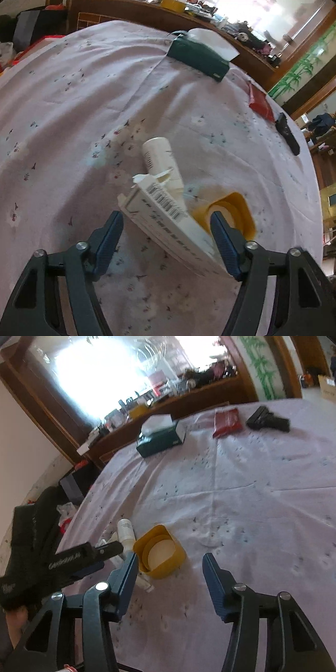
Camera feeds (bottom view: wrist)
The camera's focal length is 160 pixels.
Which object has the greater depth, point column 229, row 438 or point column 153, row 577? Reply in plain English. Given point column 229, row 438 and point column 153, row 577, the farther one from the lens is point column 229, row 438.
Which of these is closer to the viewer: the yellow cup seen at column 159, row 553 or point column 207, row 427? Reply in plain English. Of the yellow cup seen at column 159, row 553 and point column 207, row 427, the one in front from the camera's view is the yellow cup seen at column 159, row 553.
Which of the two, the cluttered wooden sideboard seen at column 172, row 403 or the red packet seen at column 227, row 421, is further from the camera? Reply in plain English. Of the two, the cluttered wooden sideboard seen at column 172, row 403 and the red packet seen at column 227, row 421, the farther is the cluttered wooden sideboard.
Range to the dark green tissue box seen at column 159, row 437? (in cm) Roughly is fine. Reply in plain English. The distance from the camera to the dark green tissue box seen at column 159, row 437 is 44 centimeters.
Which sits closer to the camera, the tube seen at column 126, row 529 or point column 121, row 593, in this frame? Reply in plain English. When the tube seen at column 126, row 529 and point column 121, row 593 are compared by distance to the camera, the closer is point column 121, row 593.
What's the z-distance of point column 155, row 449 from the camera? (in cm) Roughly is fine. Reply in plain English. The depth at point column 155, row 449 is 47 centimeters.
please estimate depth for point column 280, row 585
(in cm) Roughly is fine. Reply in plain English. Seen from the camera, point column 280, row 585 lies at a depth of 12 centimeters.
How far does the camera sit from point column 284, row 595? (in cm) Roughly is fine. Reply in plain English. The z-distance from the camera to point column 284, row 595 is 6 centimeters.
